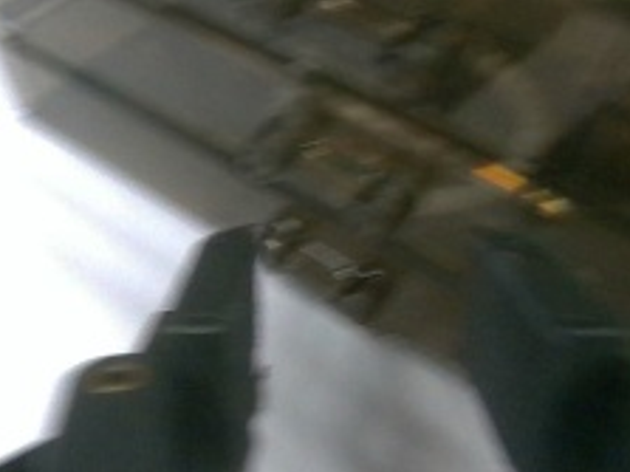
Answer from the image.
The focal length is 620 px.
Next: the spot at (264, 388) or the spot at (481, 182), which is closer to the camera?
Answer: spot at (481, 182)
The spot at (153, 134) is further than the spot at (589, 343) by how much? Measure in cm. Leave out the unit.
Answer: 8.7
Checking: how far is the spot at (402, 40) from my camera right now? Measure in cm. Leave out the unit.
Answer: 9.2
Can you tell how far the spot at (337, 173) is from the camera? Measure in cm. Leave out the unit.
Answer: 12.5
